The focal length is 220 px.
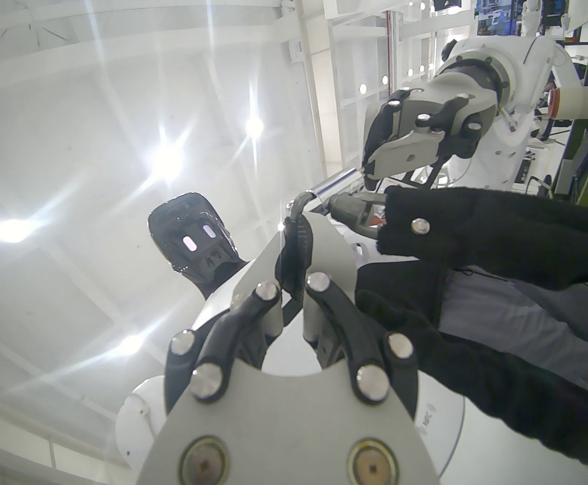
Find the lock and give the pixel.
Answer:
(332, 182)

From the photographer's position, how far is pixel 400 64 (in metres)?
5.342

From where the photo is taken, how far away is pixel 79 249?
3084 mm

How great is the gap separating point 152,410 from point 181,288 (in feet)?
13.429

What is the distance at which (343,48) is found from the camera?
458.3cm

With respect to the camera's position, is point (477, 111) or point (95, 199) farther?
point (95, 199)

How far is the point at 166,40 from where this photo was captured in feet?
10.357

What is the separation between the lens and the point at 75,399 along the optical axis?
3202mm

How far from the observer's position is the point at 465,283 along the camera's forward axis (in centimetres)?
76.8

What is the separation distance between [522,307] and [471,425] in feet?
2.042

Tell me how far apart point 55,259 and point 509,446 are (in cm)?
455.5

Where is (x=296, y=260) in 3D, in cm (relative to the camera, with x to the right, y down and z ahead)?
(0.2, 1.4, 12.0)

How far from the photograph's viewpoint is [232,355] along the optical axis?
0.215 feet

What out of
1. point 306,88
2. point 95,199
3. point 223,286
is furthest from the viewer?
point 306,88

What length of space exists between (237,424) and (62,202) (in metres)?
4.355

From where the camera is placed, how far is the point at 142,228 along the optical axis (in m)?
3.479

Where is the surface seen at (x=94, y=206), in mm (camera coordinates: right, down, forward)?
(-2950, -410, 3119)

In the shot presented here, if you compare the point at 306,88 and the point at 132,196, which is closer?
the point at 132,196
